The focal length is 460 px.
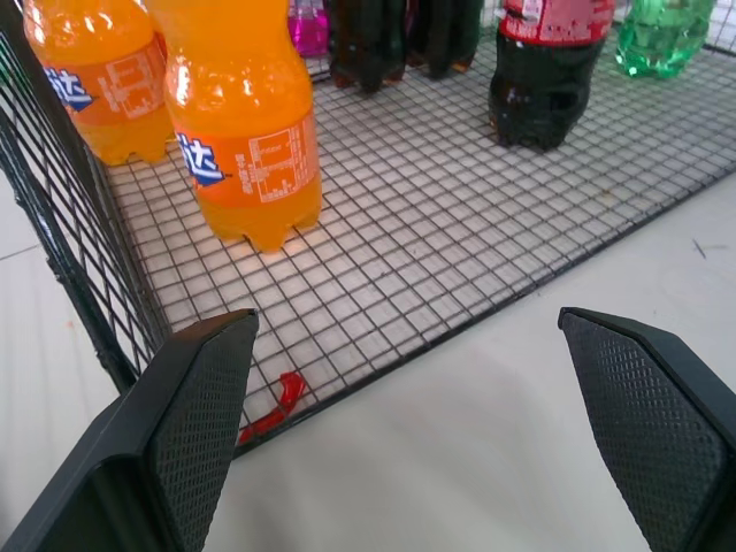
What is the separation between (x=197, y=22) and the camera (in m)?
0.161

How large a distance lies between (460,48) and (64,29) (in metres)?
0.260

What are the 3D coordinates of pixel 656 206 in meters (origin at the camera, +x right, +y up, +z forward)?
(0.160, 0.040, 0.248)

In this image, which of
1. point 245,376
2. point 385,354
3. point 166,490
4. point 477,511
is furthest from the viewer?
point 385,354

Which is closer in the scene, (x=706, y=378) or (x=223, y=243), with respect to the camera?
(x=706, y=378)

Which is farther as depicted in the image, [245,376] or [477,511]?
[477,511]

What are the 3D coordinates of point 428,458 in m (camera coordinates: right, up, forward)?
(0.021, -0.062, 0.156)

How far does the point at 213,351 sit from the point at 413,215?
0.184 m

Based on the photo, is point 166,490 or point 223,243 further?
point 223,243

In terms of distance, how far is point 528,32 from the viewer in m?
0.244

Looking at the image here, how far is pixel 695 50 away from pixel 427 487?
384mm

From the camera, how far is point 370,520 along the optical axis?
14.2cm

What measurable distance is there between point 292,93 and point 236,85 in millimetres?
24

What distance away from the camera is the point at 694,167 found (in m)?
0.274

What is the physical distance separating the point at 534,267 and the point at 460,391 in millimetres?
80

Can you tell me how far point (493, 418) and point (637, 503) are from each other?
9.1cm

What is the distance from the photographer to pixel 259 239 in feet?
0.745

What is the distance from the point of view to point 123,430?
0.200 feet

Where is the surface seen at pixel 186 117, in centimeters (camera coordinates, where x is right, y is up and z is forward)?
(-7.3, 6.5, 18.4)

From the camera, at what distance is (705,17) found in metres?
0.321

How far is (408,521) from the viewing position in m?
0.141

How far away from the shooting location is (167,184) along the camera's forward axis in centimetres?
27.4

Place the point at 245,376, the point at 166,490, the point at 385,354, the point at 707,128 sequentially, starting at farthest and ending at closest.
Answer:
the point at 707,128
the point at 385,354
the point at 245,376
the point at 166,490
